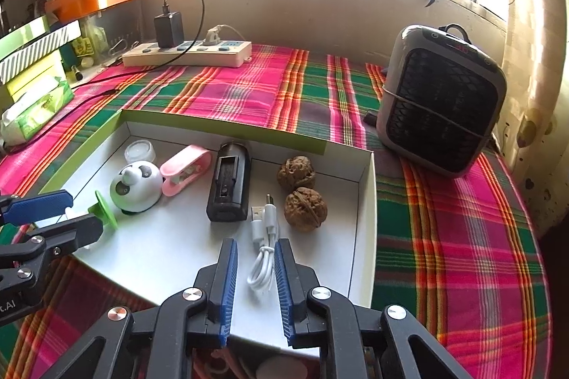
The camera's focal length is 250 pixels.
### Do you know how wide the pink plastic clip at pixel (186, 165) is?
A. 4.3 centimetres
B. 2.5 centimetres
B.

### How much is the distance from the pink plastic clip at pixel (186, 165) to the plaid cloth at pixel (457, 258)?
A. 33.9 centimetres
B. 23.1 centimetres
B.

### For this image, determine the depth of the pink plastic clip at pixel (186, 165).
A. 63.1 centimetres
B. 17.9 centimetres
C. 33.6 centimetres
B.

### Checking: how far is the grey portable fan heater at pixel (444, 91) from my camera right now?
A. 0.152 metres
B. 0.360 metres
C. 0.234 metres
A.

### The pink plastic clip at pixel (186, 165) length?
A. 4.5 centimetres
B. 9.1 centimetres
A.

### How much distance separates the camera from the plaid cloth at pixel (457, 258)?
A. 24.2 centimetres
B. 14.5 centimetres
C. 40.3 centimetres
B.

